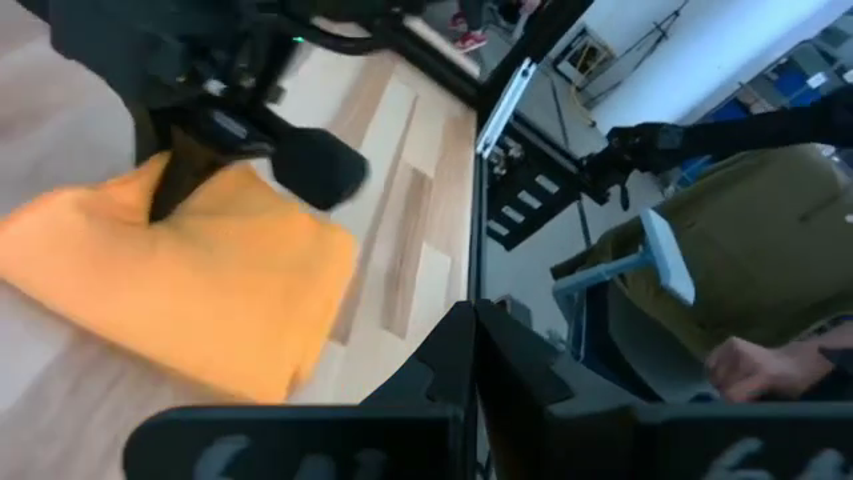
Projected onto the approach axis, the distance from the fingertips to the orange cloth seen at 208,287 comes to 0.127 metres.
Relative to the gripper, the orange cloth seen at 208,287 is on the left.
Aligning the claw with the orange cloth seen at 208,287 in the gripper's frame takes 0.138 metres left and 0.052 metres down.
